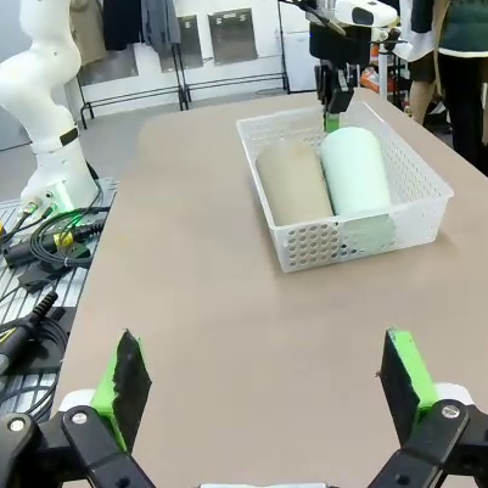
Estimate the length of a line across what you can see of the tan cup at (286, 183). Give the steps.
Real size ≈ 7.5 cm
Edge pixels: (263, 189), (322, 174)
Apparent size = sqrt((322 - 263)^2 + (189 - 174)^2) = 61 px
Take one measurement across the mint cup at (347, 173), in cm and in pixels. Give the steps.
Real size ≈ 7.5 cm
Edge pixels: (325, 178), (383, 165)
Apparent size = sqrt((383 - 325)^2 + (178 - 165)^2) = 59 px
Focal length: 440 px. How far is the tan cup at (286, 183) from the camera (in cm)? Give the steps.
Depth = focal length * real size / apparent size = 440 * 7.5 / 61 = 54.1 cm
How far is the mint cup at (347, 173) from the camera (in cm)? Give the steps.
Depth = focal length * real size / apparent size = 440 * 7.5 / 59 = 55.9 cm
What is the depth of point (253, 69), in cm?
402.3
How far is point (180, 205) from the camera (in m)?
0.66
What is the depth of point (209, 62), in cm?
392.0
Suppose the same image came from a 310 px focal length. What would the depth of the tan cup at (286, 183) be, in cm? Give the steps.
Depth = focal length * real size / apparent size = 310 * 7.5 / 61 = 38.1 cm
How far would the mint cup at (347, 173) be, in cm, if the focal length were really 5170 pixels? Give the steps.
Depth = focal length * real size / apparent size = 5170 * 7.5 / 59 = 657.2 cm
